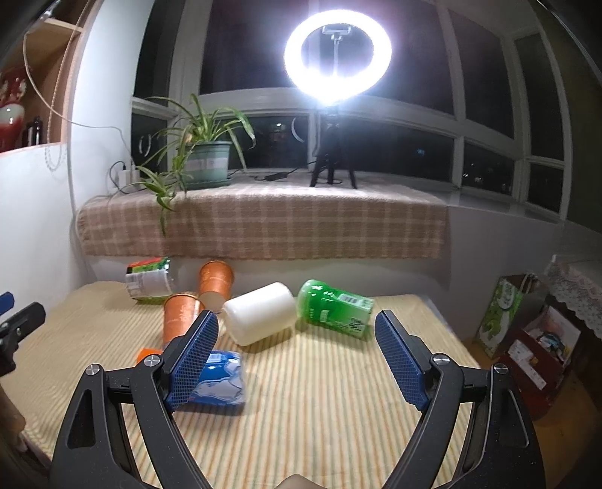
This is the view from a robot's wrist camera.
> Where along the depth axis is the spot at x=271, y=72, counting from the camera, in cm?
It's roughly 94.5 centimeters from the lens.
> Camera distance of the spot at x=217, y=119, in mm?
It's about 1032 millimeters away.
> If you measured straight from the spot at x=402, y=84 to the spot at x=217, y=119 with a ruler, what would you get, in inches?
approx 41.4 inches
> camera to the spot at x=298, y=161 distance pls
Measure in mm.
The spot at x=298, y=161 sits about 1154 millimeters away.
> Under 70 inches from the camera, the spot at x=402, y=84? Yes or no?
Yes.
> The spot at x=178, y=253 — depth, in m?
Depth: 0.463 meters.
